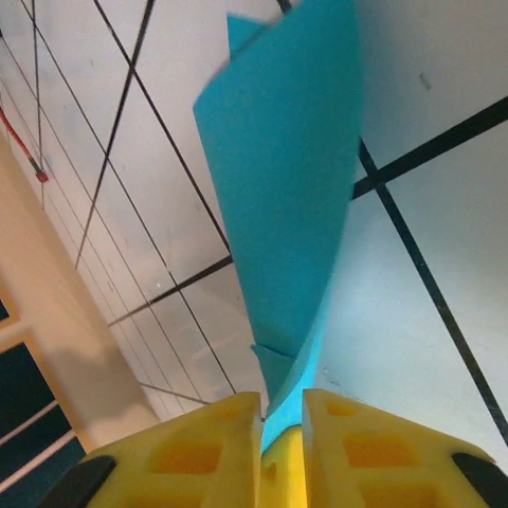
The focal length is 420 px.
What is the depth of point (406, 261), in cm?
11.6
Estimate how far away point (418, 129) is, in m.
0.095
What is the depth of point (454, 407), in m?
0.126
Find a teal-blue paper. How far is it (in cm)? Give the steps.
Location: (277, 116)
Edge pixels: (278, 22), (278, 434)
Size in the image = 434 - 22 = 412 px
Real size ≈ 12.1 cm
Distance = focal length × real size / size in the image = 420 × 12.1 / 412 = 12.3 cm
